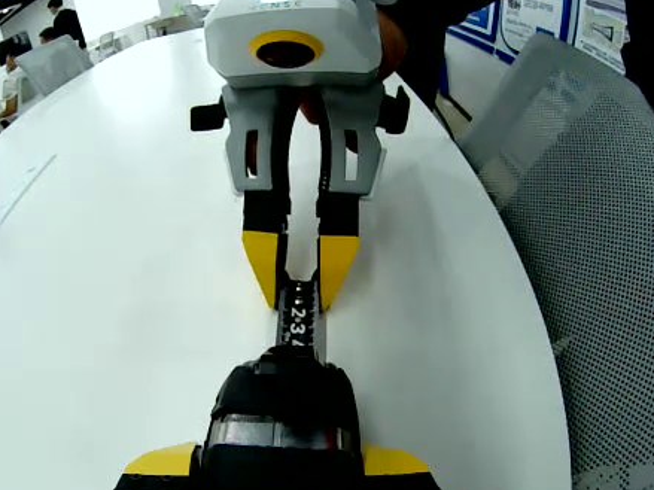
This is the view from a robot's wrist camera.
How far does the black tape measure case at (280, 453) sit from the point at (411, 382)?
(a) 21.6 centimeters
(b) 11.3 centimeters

b

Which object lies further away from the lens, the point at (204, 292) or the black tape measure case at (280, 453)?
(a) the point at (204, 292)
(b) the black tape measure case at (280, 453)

a

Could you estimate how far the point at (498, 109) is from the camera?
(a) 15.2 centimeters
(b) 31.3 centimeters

b

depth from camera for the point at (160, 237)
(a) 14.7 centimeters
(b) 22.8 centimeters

b

